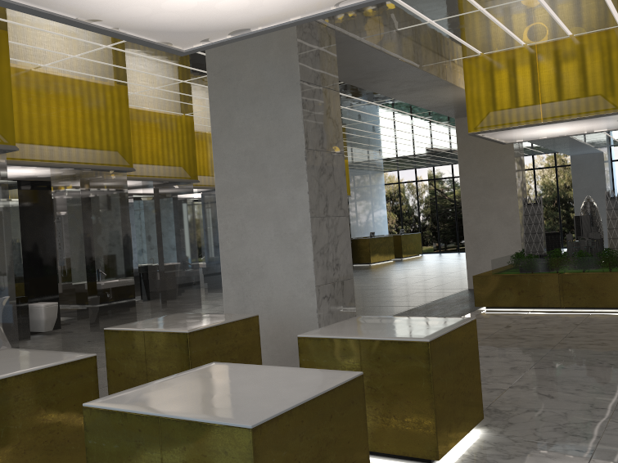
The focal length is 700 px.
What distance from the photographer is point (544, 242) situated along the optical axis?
1927 cm

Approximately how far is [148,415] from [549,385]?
6903 mm

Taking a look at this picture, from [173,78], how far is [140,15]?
1037 cm

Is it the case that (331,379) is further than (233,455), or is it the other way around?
(331,379)

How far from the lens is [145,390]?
15.4ft

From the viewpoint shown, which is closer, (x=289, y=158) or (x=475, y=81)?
(x=289, y=158)

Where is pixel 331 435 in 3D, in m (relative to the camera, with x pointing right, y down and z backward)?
(0.12, 1.31, -4.62)

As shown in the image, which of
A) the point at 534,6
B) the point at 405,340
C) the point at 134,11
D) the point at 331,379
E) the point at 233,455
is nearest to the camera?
the point at 233,455

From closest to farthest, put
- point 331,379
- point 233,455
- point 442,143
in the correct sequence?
point 233,455 → point 331,379 → point 442,143

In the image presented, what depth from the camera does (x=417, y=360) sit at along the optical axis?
6.51m

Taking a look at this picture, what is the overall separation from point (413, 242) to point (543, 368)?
36323mm

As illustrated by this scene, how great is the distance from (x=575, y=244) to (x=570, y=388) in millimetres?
10100

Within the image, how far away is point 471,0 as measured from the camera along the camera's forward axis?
42.3 ft

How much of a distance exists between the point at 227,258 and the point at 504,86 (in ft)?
29.2

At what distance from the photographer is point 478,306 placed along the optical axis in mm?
17685

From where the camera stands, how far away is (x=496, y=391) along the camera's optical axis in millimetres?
9456

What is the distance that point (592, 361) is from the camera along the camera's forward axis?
1124 centimetres

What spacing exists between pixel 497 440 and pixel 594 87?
1091 centimetres

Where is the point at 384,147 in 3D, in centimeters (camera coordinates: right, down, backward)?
(350, -406, -3531)

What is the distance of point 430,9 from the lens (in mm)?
12947

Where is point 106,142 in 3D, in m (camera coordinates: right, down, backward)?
(-4.57, -2.03, -15.33)

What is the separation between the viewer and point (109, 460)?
4254 millimetres

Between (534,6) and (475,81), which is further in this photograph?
(475,81)
